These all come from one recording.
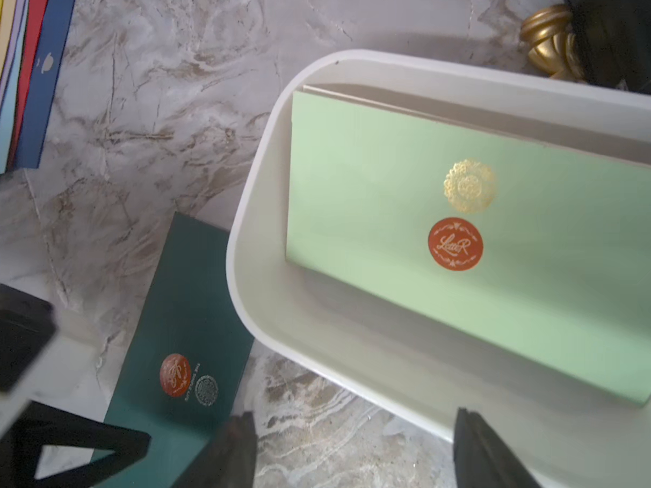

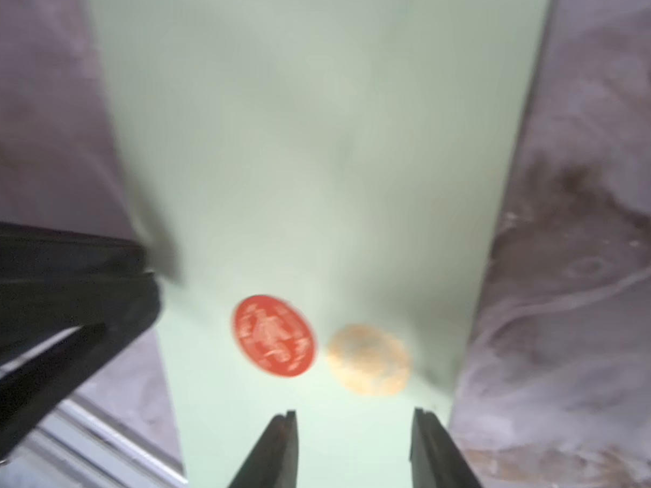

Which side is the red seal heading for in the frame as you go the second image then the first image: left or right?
Right
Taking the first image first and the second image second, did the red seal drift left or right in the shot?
Left
